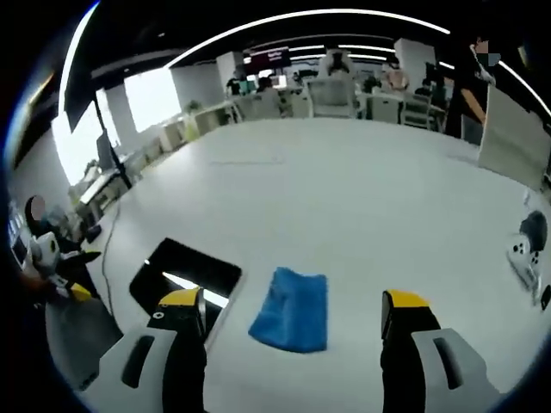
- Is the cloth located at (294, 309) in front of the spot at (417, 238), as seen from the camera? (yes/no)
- Yes.
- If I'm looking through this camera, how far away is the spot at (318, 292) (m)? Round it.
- 0.22 m.
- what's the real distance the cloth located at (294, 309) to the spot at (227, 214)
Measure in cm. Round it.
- 25 cm.
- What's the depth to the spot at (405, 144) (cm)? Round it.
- 58 cm.
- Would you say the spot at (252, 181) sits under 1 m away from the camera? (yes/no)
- Yes.
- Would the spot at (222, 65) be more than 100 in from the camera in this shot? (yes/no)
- Yes.
